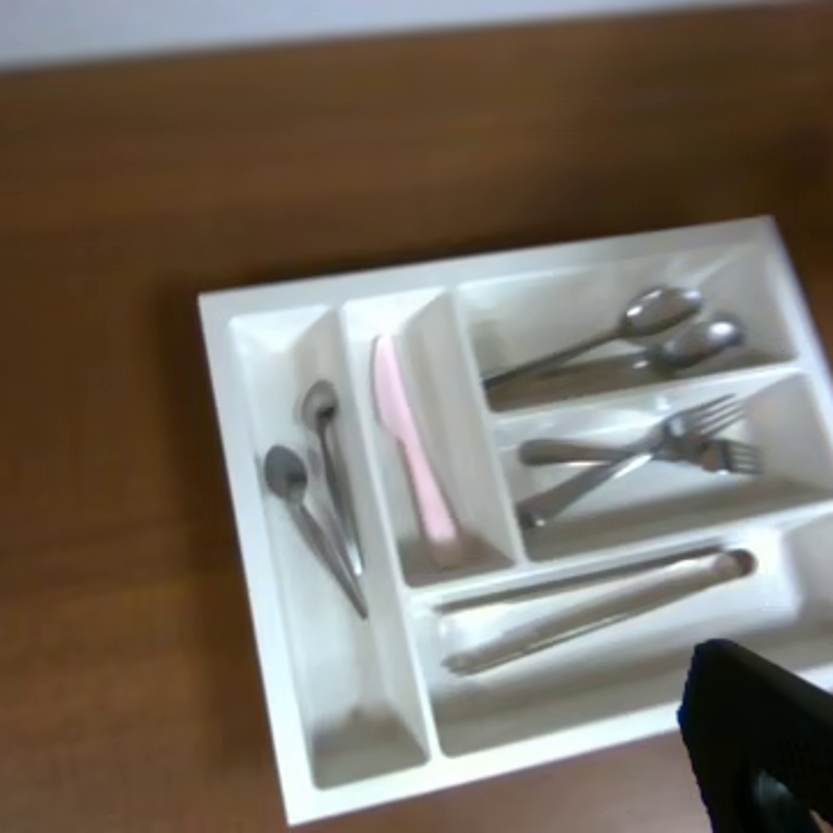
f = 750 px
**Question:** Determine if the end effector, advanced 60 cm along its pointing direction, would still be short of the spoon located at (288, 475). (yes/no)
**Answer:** No.

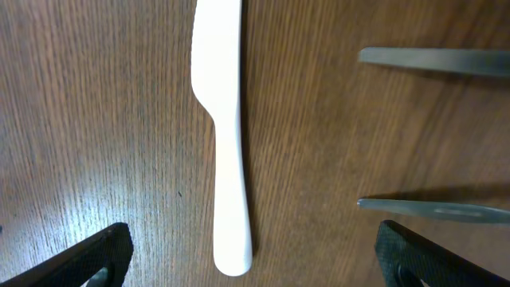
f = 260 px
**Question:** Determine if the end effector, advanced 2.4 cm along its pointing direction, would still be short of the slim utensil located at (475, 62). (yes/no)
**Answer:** Yes.

